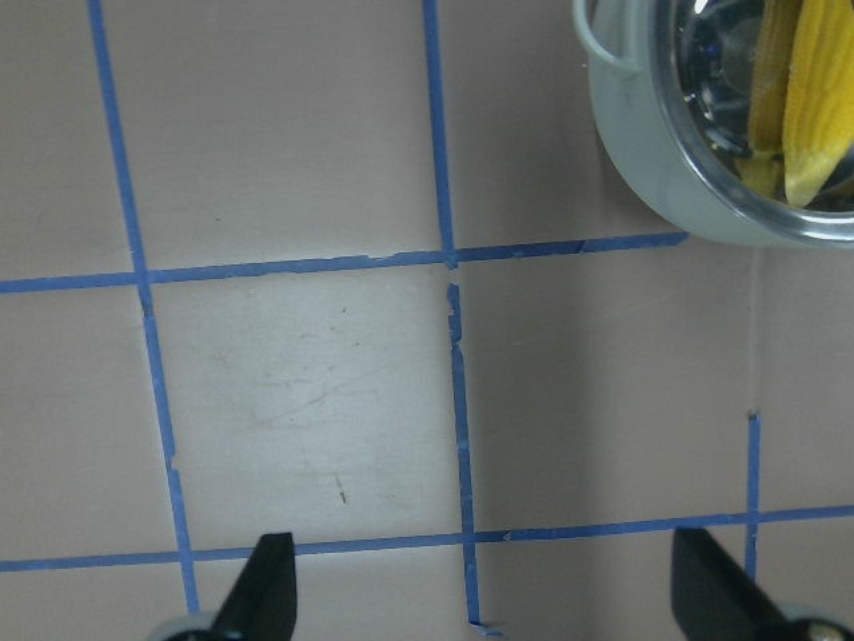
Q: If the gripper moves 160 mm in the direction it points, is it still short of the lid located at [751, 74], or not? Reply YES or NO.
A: YES
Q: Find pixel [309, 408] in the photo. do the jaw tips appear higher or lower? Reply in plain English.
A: The jaw tips are lower in the photo.
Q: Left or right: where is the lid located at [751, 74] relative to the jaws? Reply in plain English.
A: Relative to the end effector, the lid located at [751, 74] falls on the right.
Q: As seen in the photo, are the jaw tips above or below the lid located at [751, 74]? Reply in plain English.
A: The jaw tips appear below the lid located at [751, 74] in the photo.
